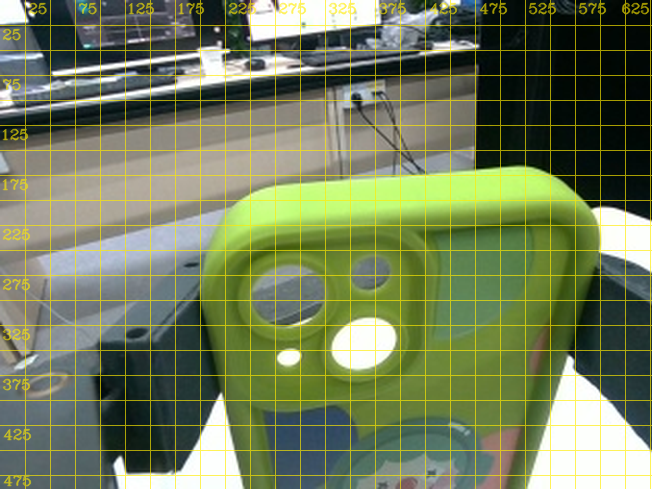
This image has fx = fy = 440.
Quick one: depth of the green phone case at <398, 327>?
Roughly 3.3 inches
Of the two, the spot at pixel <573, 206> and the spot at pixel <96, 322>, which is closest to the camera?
The spot at pixel <573, 206>
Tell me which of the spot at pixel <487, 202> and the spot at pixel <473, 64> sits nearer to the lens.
The spot at pixel <487, 202>
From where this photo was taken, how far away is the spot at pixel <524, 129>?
Roughly 52.6 inches
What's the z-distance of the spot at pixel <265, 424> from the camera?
Roughly 3.6 inches
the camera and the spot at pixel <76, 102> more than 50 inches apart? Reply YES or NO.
NO
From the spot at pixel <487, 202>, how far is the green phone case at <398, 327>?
Roughly 1.1 inches
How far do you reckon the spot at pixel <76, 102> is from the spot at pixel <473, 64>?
Roughly 38.5 inches
